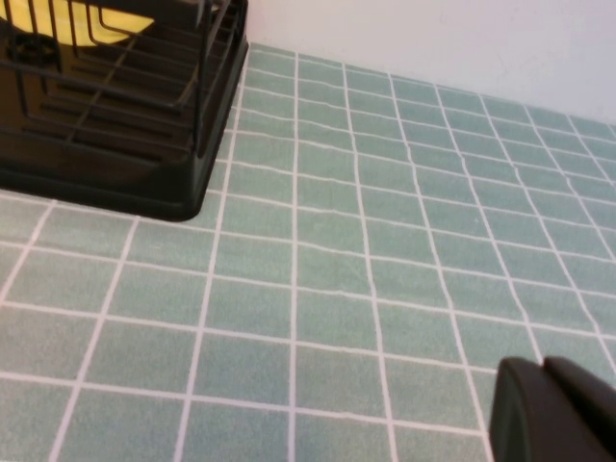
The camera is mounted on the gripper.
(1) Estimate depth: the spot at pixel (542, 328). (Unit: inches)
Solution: About 13.7 in.
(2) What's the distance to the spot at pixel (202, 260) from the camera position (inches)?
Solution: 12.9 in or so.
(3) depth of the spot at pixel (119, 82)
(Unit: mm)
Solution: Depth: 416 mm.
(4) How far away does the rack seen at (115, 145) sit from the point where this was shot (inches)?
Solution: Maybe 13.7 in.
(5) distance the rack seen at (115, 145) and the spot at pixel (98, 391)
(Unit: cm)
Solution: roughly 15.4 cm
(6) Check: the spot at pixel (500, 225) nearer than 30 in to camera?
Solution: yes
